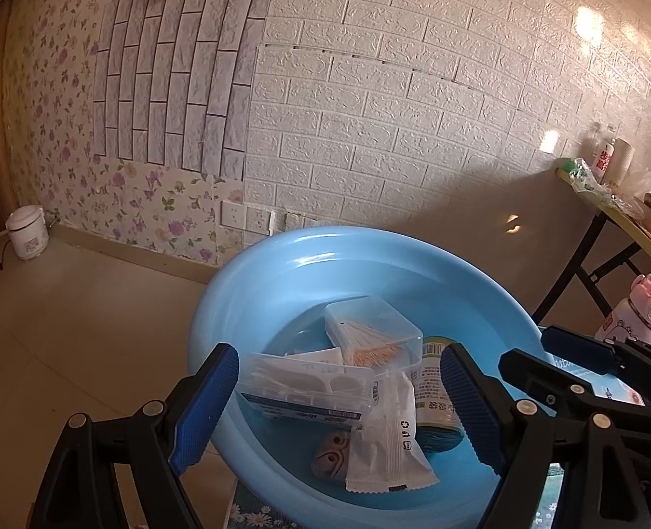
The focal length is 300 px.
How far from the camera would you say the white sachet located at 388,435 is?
157 mm
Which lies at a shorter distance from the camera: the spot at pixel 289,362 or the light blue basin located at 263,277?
The spot at pixel 289,362
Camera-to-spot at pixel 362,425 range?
170 mm
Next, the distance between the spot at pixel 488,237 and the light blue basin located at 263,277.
814 mm
